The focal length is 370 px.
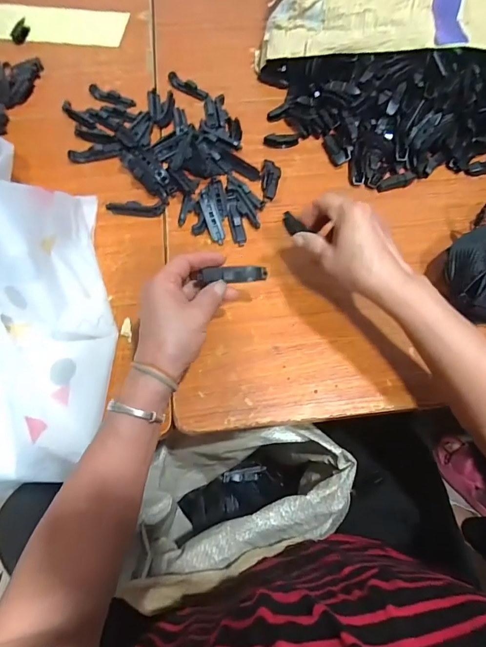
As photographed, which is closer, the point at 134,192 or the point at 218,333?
the point at 218,333

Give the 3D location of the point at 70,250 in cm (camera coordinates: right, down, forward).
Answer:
(-20.5, -8.7, 44.2)

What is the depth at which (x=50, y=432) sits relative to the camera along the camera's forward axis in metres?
0.375

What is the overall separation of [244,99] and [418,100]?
0.264 meters

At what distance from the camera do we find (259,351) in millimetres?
429

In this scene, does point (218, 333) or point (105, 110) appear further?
point (105, 110)

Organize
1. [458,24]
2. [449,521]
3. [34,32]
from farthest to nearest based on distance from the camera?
[34,32] > [458,24] > [449,521]

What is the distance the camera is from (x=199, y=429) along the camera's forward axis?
396mm

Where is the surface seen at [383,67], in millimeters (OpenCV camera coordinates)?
(201, -367, 530)

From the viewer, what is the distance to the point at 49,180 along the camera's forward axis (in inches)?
20.90

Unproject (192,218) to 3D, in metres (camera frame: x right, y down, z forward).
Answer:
(-0.069, -0.142, 0.501)

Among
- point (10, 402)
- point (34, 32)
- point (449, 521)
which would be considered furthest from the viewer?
point (34, 32)

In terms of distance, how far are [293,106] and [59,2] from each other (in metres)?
0.515

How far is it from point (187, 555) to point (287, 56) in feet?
2.279

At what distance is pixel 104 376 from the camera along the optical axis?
413mm

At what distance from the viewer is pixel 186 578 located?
1.341 feet

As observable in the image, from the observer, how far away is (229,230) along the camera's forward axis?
1.617 feet

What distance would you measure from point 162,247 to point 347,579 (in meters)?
0.406

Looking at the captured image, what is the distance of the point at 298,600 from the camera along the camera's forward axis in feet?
0.936

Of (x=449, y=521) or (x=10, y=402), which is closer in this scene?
(x=10, y=402)

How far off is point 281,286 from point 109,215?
0.255 m

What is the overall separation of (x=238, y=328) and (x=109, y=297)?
163mm

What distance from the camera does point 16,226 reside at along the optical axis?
0.349 metres
